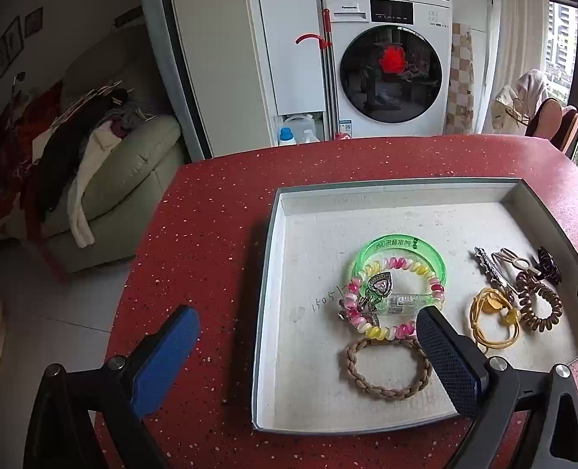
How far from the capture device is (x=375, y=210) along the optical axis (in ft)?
0.86

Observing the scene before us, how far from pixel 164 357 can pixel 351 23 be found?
1230 mm

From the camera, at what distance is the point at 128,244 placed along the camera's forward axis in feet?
2.88

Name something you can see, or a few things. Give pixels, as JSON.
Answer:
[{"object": "bracelets", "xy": [394, 294]}]

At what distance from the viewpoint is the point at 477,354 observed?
0.07 m

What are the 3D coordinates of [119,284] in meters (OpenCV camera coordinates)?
(-0.750, 0.220, 0.971)

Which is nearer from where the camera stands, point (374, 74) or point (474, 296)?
point (474, 296)

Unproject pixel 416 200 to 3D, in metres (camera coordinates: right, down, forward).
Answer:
(0.134, -0.036, 0.253)

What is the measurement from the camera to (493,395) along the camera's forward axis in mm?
46

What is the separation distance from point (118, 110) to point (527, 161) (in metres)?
1.26

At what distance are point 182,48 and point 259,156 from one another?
0.71m

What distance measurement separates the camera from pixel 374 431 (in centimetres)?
10.3

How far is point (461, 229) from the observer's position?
0.738ft

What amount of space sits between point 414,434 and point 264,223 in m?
0.24

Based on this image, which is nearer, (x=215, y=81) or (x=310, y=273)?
(x=310, y=273)

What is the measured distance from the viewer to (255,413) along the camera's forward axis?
0.12m

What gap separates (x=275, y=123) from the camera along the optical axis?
1095 millimetres

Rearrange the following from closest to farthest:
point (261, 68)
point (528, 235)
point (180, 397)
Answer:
point (180, 397) < point (528, 235) < point (261, 68)
